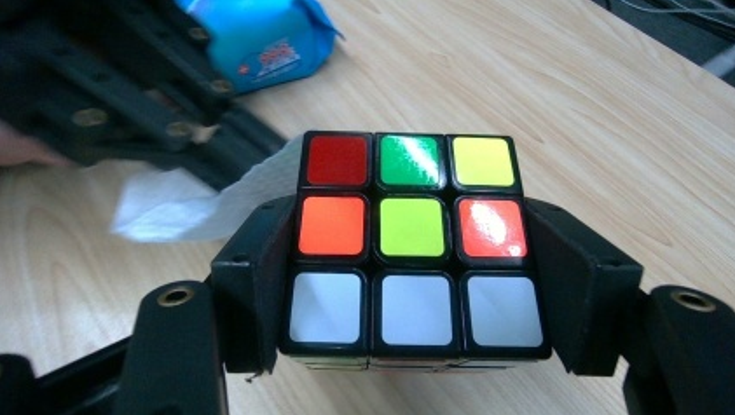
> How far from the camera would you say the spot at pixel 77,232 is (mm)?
199 millimetres
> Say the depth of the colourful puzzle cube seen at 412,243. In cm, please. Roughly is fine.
8 centimetres
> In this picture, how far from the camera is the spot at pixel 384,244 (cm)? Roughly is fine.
8 centimetres
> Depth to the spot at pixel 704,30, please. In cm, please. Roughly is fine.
142 centimetres
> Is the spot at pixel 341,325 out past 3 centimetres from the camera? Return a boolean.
true
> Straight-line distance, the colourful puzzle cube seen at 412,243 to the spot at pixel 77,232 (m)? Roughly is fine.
0.20 metres
